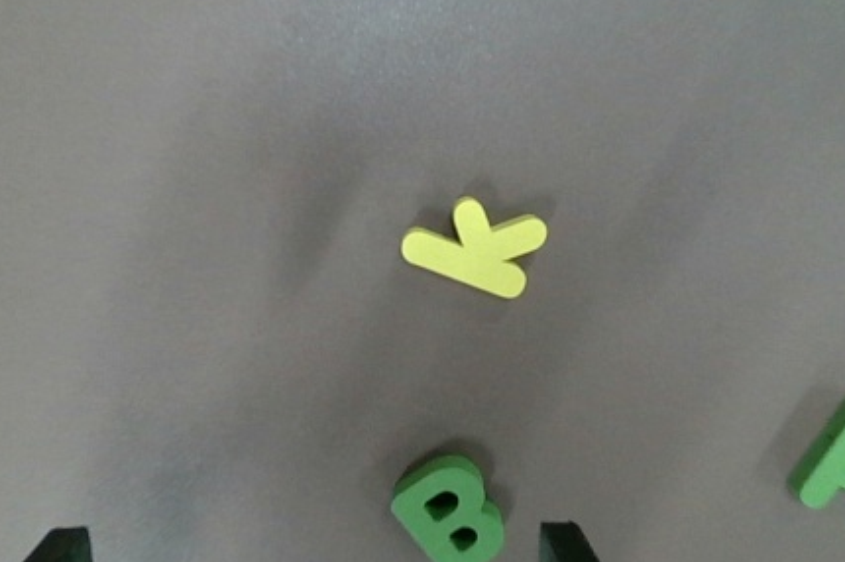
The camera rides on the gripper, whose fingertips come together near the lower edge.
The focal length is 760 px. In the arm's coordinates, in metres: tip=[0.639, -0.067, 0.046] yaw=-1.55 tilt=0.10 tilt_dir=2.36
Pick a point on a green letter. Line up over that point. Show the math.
Green letter: pixel (439, 504)
Going straight down, the gripper lands at: (339, 441)
Error right in the image ≈ 0.028 m
Error up in the image ≈ -0.019 m
Image right, in the arm's axes = (cos(yaw), sin(yaw)) = (cos(-1.55), sin(-1.55)) = (0.021, -1.000)
Image up, in the arm's axes = (-sin(yaw), cos(yaw)) = (1.000, 0.021)
Move = error right × image right + error up × image up = 0.028 × (0.021, -1.000) + (-0.019) × (1.000, 0.021) = (-0.018, -0.028) m
Goal = tip + move = (0.639, -0.067) + (-0.018, -0.028) = (0.621, -0.095) m
Distance to move = √((-0.018)² + (-0.028)²) = 0.033 m
Lined up to begin with (within 0.02 m)? 0.033 ≥ 0.02, so no
